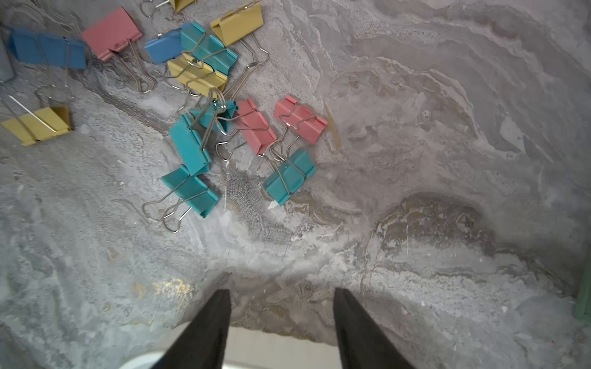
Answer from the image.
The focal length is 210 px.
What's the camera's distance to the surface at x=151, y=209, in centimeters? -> Around 21.3 cm.
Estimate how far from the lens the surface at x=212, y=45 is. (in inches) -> Around 8.3 in.
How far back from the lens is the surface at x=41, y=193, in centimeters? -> Around 21.6 cm.
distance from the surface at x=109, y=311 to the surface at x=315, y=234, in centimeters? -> Around 21.5 cm.
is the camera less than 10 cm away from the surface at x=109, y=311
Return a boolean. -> False
